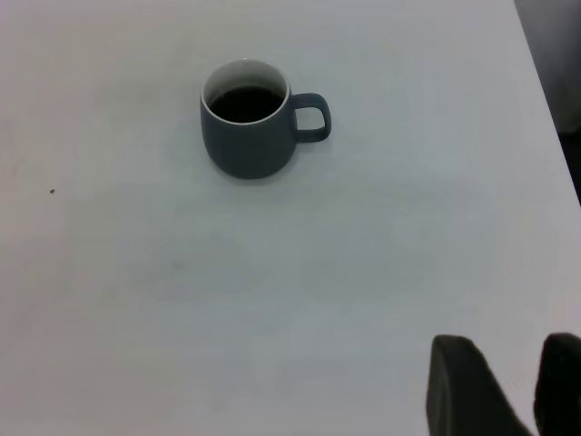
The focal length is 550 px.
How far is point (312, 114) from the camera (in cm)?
60.4
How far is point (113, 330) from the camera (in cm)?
48.7
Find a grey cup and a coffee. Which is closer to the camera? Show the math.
Grey cup: pixel (249, 124), depth ≈ 49.4 cm
Coffee: pixel (245, 102), depth ≈ 56.9 cm
Compare the depths: 49.4 < 56.9
Closer: grey cup
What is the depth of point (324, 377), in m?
0.466
